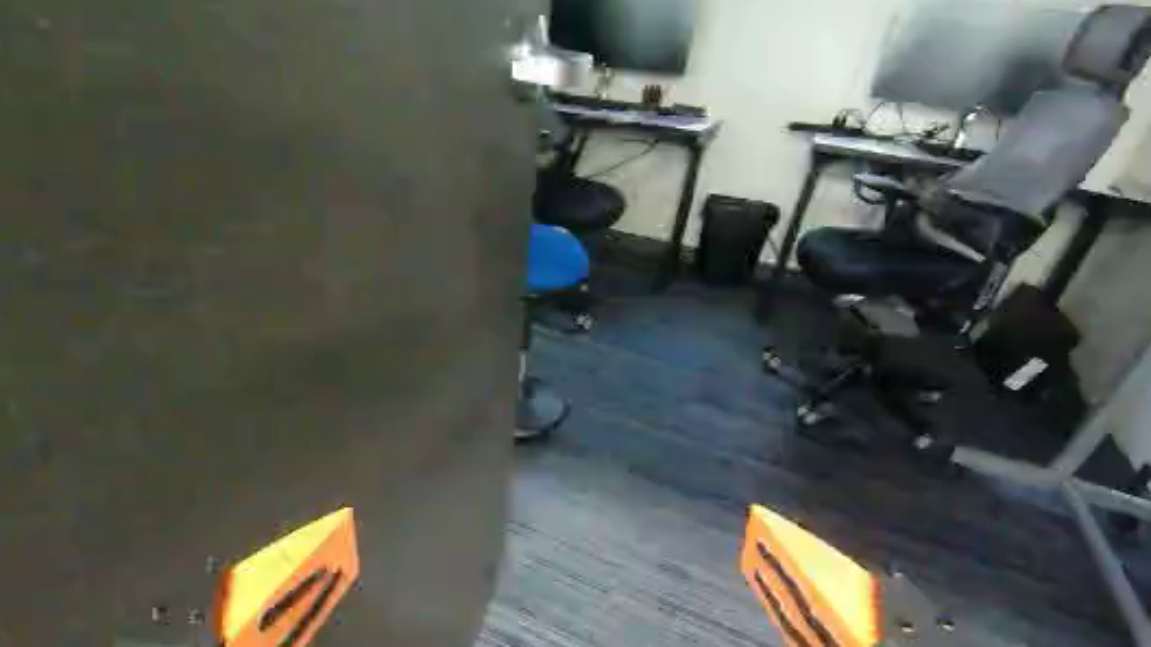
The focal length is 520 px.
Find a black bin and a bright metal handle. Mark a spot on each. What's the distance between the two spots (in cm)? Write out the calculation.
Black bin: at (737, 240), depth ≈ 265.6 cm
Bright metal handle: at (554, 66), depth ≈ 54.0 cm
Difference across the image ≈ 111.7 cm
Depth difference = 265.6 − 54.0 = 211.6 cm
Straight-line distance = √(difference across the image² + depth difference²) = √(111.7² + 211.6²) = 239.3 cm
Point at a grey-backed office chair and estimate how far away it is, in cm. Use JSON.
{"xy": [1032, 153], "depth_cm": 143.4}
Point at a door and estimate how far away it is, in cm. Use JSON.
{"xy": [171, 275], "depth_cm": 22.0}
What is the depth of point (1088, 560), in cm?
134.4
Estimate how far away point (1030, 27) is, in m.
1.910
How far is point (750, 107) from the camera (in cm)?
253.4
